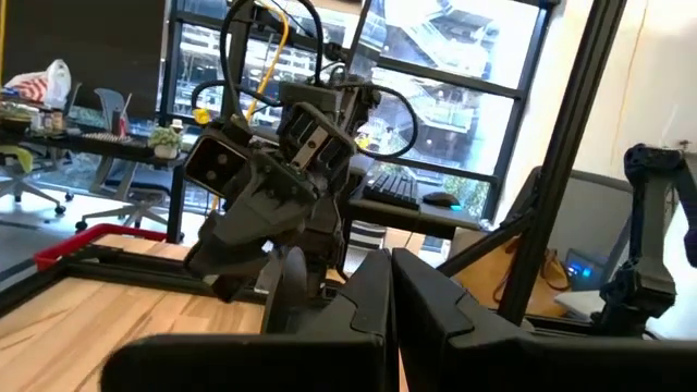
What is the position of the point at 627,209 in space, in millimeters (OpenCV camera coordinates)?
(893, 33, 1130)

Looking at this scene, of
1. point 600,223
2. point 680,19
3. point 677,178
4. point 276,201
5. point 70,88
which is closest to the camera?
point 276,201

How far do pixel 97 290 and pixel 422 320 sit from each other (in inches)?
23.58

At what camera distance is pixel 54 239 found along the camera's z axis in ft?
7.519

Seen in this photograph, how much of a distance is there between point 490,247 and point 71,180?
10.808 ft

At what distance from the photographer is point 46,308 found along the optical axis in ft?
1.481

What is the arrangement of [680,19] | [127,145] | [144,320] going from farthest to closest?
[680,19], [127,145], [144,320]

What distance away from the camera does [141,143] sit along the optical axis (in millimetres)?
1687

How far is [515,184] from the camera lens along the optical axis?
10.640 feet

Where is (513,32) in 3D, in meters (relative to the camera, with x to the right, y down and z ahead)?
(1.472, -1.525, 3.185)

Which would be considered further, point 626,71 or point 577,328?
point 626,71

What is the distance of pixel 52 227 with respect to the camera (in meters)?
2.435

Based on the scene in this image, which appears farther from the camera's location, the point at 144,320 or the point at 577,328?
the point at 577,328

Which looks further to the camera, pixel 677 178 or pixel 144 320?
pixel 677 178

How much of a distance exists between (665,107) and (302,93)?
3273 mm

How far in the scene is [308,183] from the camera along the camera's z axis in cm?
26.4

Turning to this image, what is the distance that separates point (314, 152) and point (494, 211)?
3509 mm

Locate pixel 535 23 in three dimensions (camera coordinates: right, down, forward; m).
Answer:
(1.660, -1.595, 3.162)

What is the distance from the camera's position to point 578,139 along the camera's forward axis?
0.557 metres

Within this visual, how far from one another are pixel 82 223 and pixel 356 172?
2494 mm

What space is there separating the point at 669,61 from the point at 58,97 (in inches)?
175.90

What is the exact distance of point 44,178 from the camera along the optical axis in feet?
8.990

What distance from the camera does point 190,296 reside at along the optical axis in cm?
54.5
